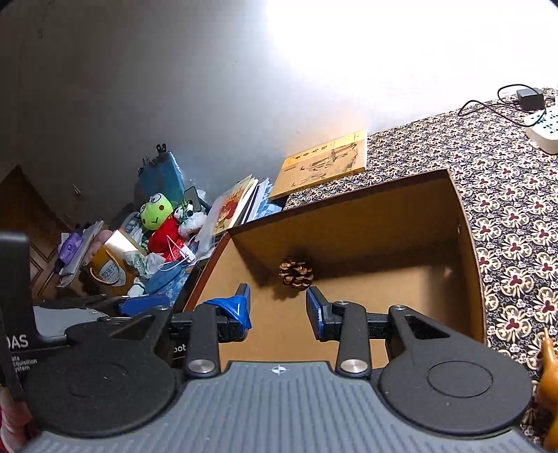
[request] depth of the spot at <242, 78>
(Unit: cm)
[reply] Depth: 60.7 cm.
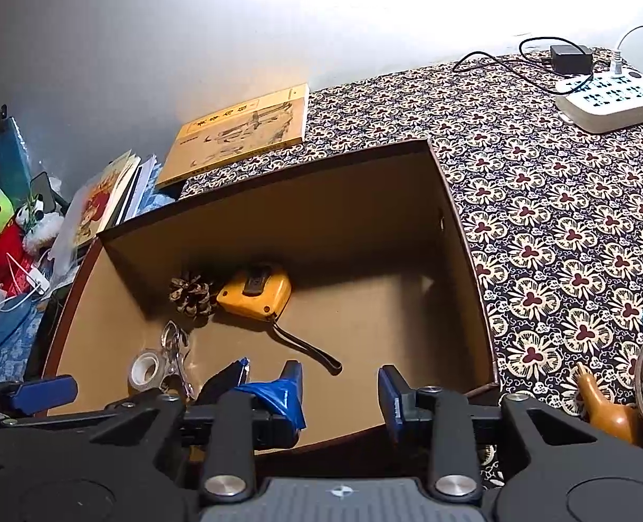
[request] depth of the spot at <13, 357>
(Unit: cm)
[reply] Depth: 46.8 cm.
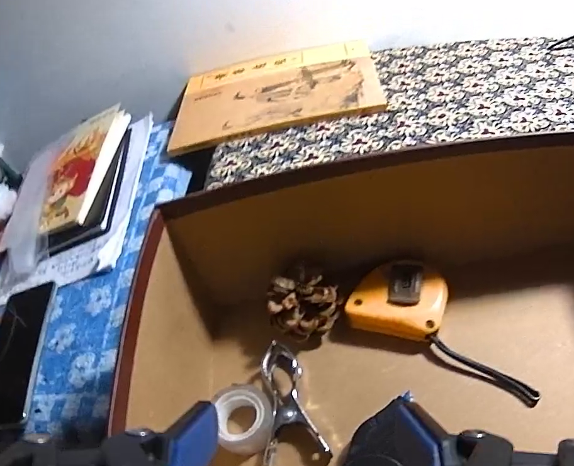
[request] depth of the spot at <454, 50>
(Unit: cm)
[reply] Depth: 56.5 cm.
